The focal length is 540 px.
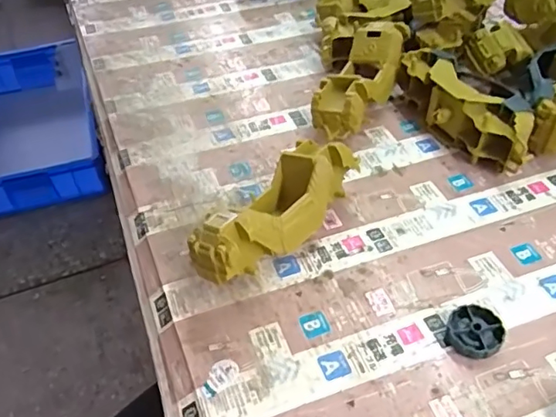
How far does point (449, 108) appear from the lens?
53.7cm

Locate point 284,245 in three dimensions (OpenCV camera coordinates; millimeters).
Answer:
(5, 29, 422)

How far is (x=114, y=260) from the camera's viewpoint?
4.498ft

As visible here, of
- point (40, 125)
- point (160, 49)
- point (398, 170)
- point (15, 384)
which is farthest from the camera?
point (40, 125)

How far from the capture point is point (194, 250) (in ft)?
1.359

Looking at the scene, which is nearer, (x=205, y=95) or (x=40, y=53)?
(x=205, y=95)

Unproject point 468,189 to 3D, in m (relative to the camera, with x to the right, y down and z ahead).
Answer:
(0.179, -0.018, 0.512)

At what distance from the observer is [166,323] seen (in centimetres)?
42.2

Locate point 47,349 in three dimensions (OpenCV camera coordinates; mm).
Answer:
(-513, 314, 1210)

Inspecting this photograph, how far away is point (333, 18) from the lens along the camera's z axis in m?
0.655

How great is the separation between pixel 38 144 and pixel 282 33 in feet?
3.888

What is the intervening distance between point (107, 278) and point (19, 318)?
8.45 inches

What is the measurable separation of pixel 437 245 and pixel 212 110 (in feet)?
0.964

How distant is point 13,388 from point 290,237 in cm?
98.9

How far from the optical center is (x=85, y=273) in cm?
134.7

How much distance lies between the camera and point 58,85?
1.860 meters

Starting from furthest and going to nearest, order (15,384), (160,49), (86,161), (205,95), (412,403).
(86,161) → (15,384) → (160,49) → (205,95) → (412,403)

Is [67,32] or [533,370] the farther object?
[67,32]

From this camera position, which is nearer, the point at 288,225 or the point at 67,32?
the point at 288,225

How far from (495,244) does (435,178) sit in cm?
9.2

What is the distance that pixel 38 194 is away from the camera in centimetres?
146.3

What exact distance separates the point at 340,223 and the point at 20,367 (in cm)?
99.2

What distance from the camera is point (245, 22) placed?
76.5cm
